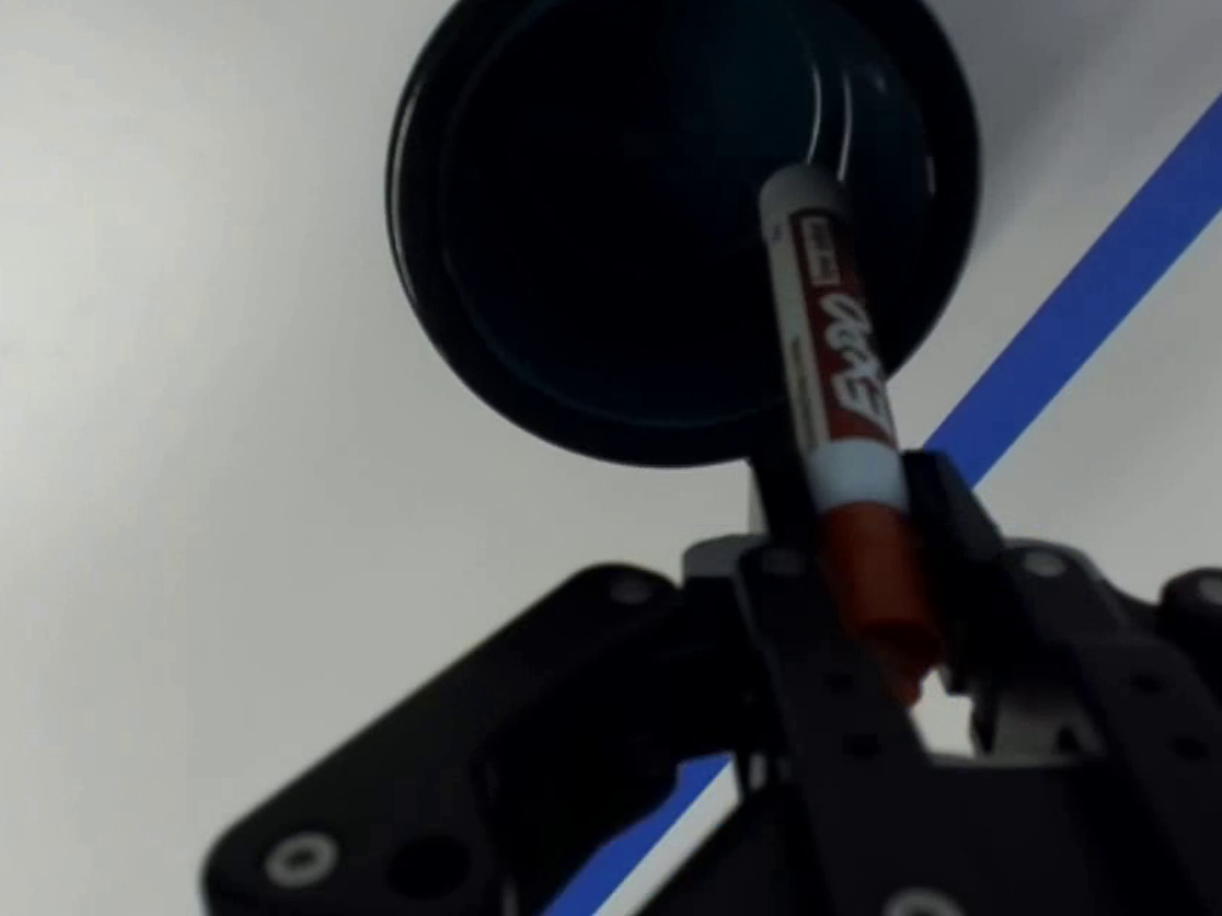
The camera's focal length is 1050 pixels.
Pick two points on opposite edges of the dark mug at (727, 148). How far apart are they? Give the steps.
Real span: about 10.2 cm
Endpoints: (420, 324), (939, 27)
Apparent span = sqrt((939 - 420)^2 + (324 - 27)^2) = 598 px
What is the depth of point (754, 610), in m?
0.118
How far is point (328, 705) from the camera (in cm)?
35.3
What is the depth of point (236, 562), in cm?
32.3
